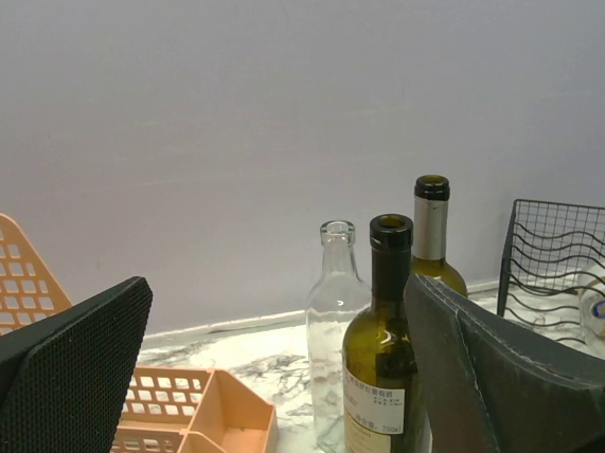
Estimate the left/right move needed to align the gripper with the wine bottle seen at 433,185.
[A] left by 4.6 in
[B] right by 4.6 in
B

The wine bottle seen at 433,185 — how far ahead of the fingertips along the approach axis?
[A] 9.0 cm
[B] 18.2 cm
B

